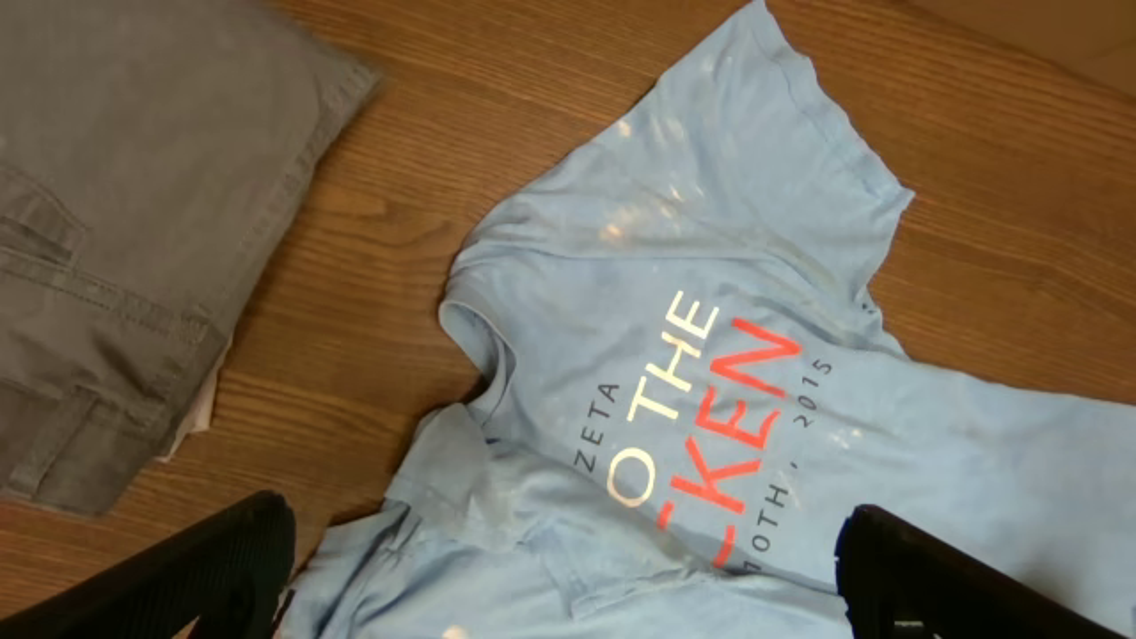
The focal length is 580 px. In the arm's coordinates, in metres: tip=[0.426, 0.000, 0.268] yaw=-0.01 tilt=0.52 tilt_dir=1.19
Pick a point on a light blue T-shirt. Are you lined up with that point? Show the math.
Light blue T-shirt: at (707, 409)
Going straight down, the gripper lands at: (479, 385)
Error right in the image ≈ 0.151 m
Error up in the image ≈ -0.016 m
Image right, in the arm's axes = (cos(yaw), sin(yaw)) = (cos(-0.01), sin(-0.01)) = (1.000, -0.010)
Image up, in the arm's axes = (-sin(yaw), cos(yaw)) = (0.010, 1.000)
Move = error right × image right + error up × image up = 0.151 × (1.000, -0.010) + (-0.016) × (0.010, 1.000) = (0.151, -0.018) m
Goal = tip + move = (0.426, 0.000) + (0.151, -0.018) = (0.577, -0.018) m
Length of the move = √(0.151² + (-0.018)²) = 0.152 m
Lined up (within 0.02 m)? 0.152 ≥ 0.02, so no
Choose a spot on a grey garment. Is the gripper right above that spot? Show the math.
Grey garment: at (180, 103)
Going straight down, the gripper lands at: (479, 385)
Error right in the image ≈ -0.143 m
Error up in the image ≈ 0.137 m
Image right, in the arm's axes = (cos(yaw), sin(yaw)) = (cos(-0.01), sin(-0.01)) = (1.000, -0.010)
Image up, in the arm's axes = (-sin(yaw), cos(yaw)) = (0.010, 1.000)
Move = error right × image right + error up × image up = -0.143 × (1.000, -0.010) + 0.137 × (0.010, 1.000) = (-0.142, 0.138) m
Goal = tip + move = (0.426, 0.000) + (-0.142, 0.138) = (0.284, 0.138) m
Length of the move = √((-0.142)² + 0.138²) = 0.198 m
Lined up (within 0.02 m)? 0.198 ≥ 0.02, so no
